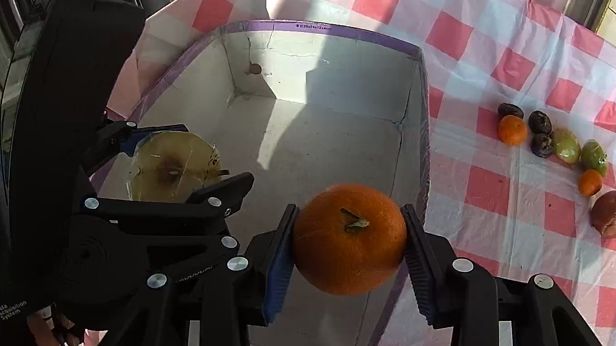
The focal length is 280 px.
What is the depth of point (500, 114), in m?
0.355
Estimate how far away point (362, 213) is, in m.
0.092
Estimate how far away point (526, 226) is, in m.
0.263
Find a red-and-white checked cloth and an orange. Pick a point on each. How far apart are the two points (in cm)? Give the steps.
Red-and-white checked cloth: at (511, 209), depth ~ 27.7 cm
Orange: at (348, 235), depth ~ 8.8 cm
Gap across the image ~ 19.4 cm
Depth gap = 27.7 - 8.8 = 18.9 cm
Straight-line distance = sqrt(gap across the image**2 + depth gap**2) = sqrt(19.4**2 + 18.9**2) = 27.1 cm
